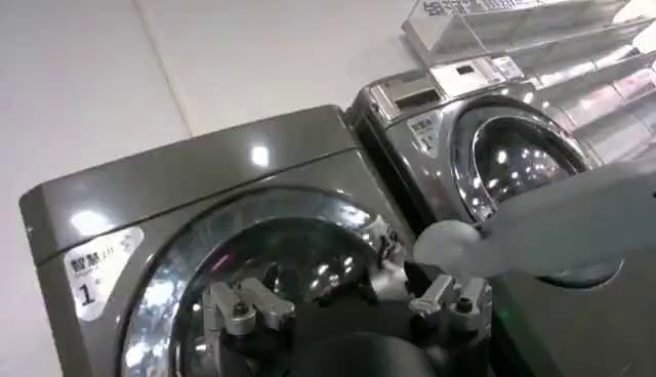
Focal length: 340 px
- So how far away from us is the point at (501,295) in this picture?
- 0.706 m
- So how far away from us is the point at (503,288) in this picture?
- 0.716 m
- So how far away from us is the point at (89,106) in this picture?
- 1.415 m
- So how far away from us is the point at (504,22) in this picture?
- 2.421 m
